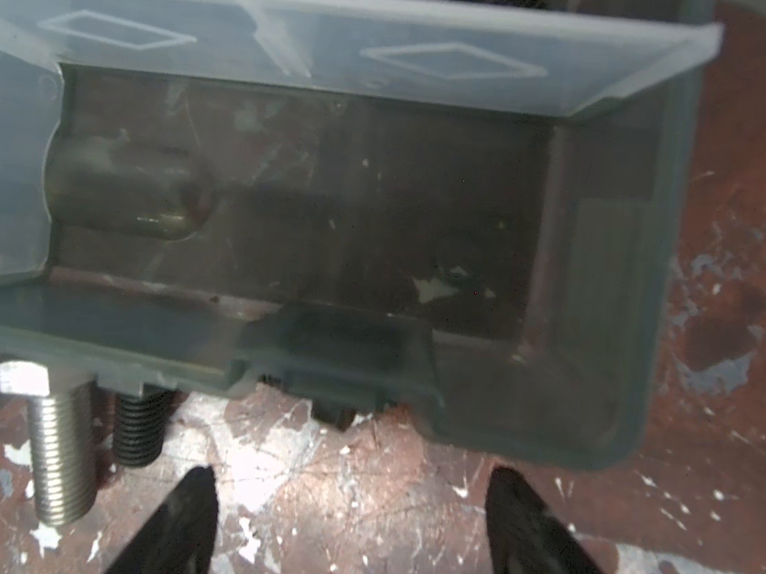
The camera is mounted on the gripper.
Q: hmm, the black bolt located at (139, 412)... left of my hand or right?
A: left
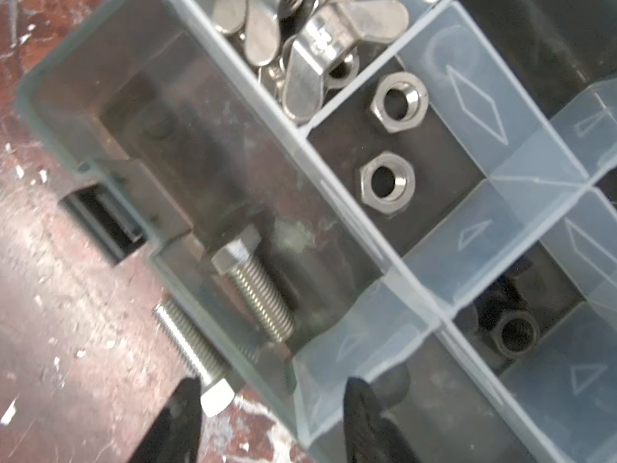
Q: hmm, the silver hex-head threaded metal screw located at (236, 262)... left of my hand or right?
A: left
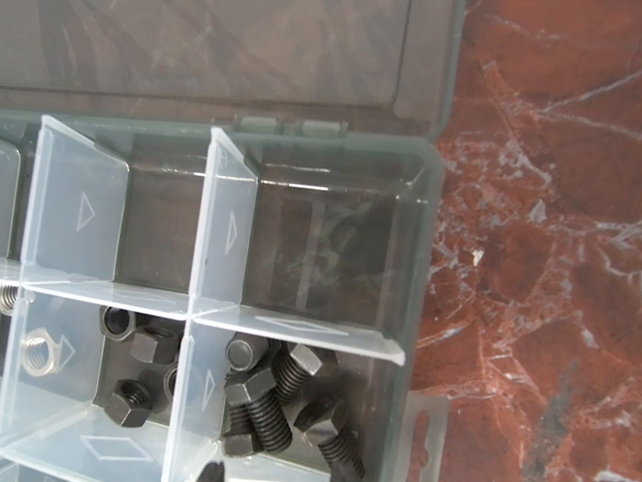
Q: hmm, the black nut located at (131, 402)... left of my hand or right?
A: left
